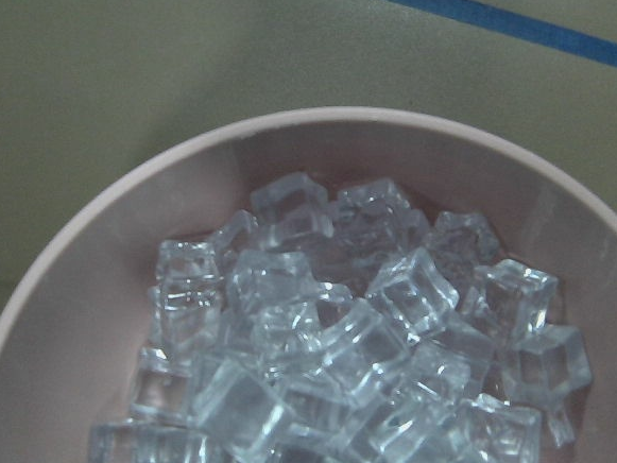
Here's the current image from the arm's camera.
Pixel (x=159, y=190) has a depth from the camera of 5.3 inches.
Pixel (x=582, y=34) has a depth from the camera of 8.6 inches.
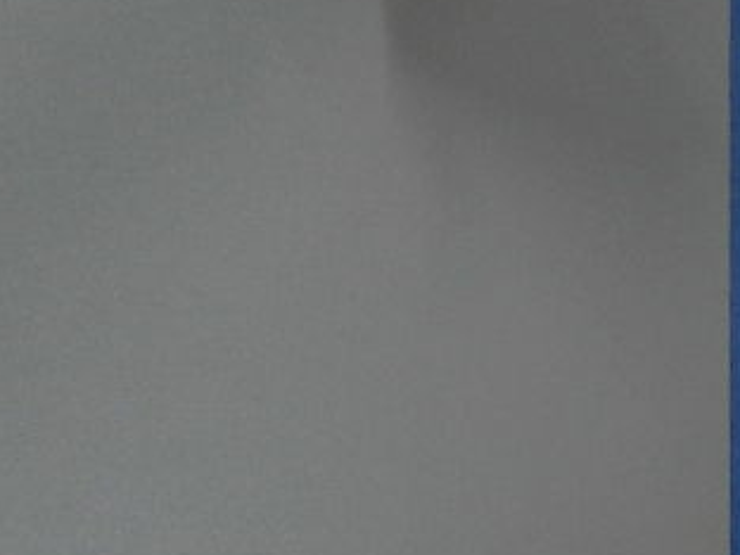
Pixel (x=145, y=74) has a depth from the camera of 15.0 inches.
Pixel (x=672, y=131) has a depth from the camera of 14.3 inches.
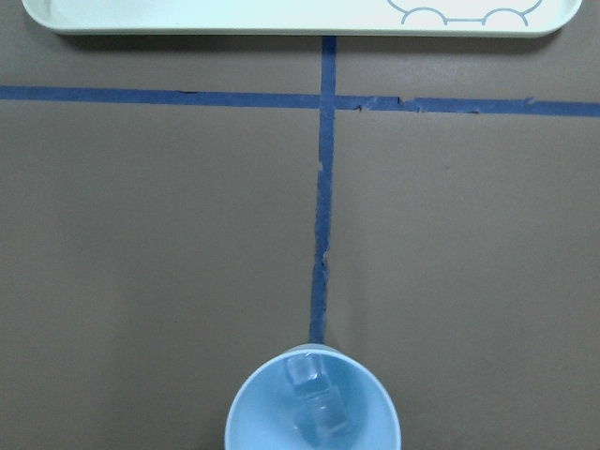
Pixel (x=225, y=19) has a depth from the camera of 11.8 inches.
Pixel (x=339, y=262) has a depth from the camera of 11.0 inches.
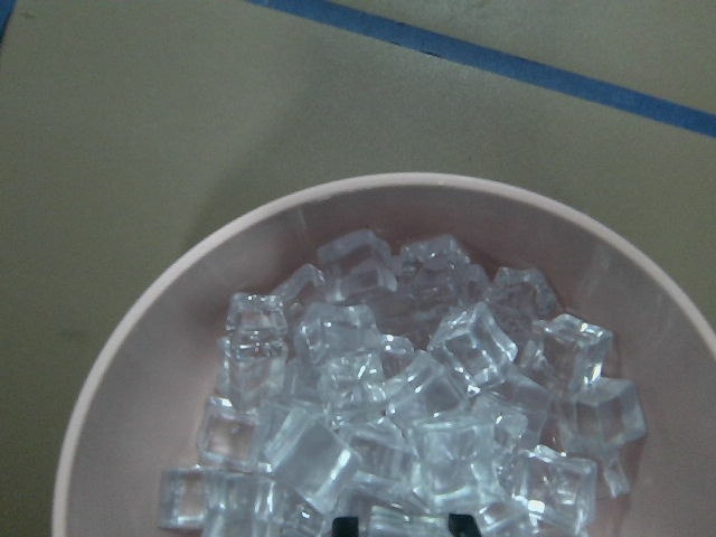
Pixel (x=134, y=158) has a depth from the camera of 9.3 inches.
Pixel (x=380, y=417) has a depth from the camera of 6.9 inches.
